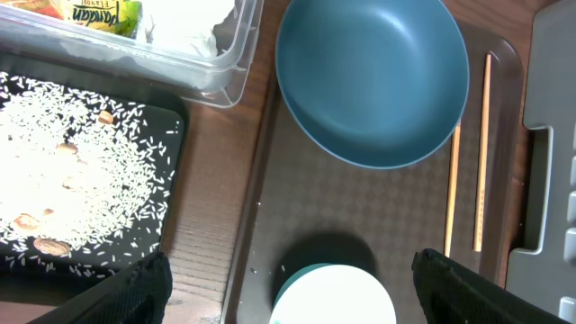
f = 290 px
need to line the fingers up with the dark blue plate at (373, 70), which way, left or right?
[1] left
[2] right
2
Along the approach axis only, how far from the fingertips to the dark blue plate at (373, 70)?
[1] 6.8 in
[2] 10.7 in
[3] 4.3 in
2
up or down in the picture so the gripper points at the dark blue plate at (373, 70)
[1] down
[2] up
2
